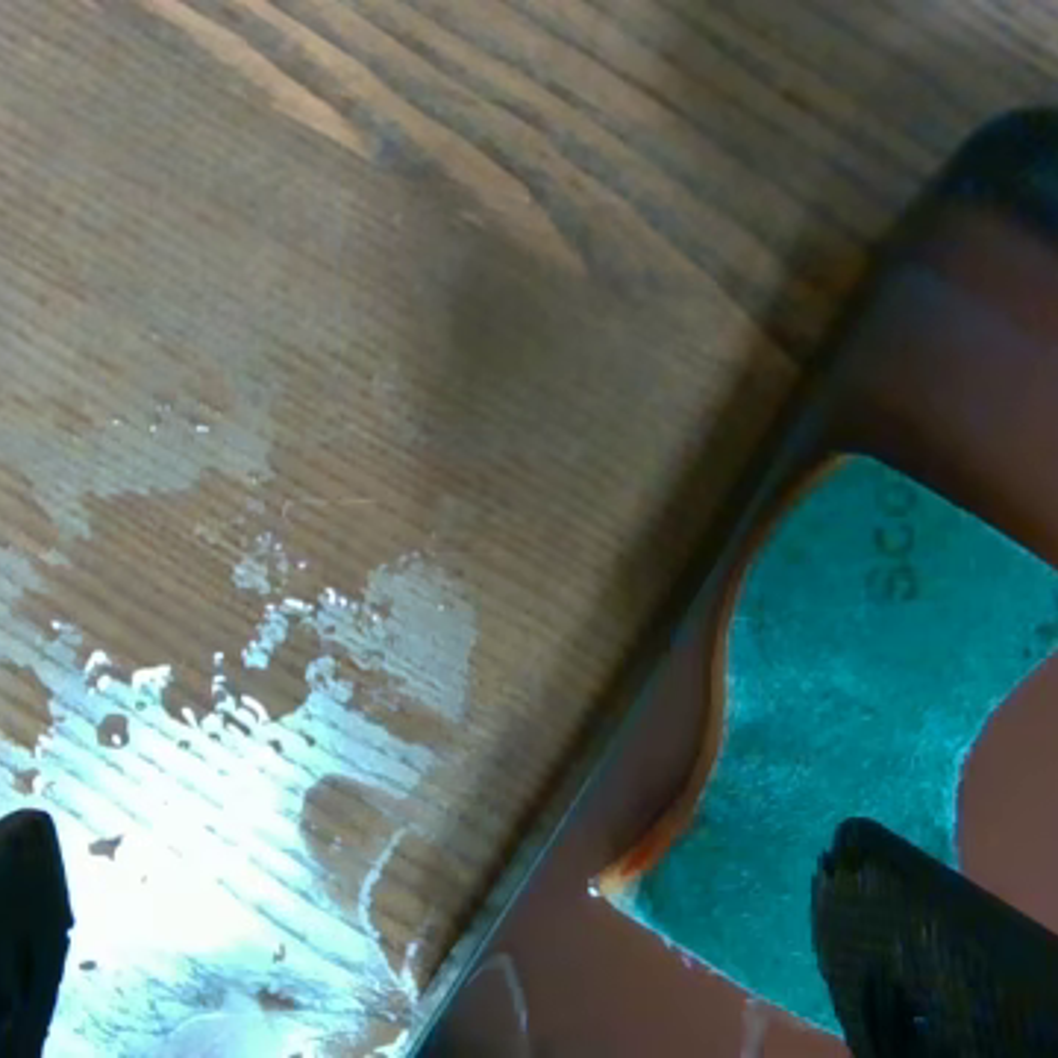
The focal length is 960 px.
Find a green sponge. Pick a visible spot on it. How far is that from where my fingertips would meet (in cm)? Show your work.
Where the fingertips would meet: pixel (433, 868), depth ≈ 9.5 cm
Green sponge: pixel (900, 615), depth ≈ 20.6 cm
Forward = object depth − fingertip depth = 20.6 − 9.5 = 11.1 cm
Right of the fingertips ≈ 10.0 cm
Down from the fingertips ≈ -1.5 cm
Total distance = √(forward² + right² + down²) = √(11.1² + 10.0² + (-1.5)²) = 15.0 cm
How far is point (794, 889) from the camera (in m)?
0.210
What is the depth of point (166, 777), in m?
0.239
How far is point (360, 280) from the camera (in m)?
0.235
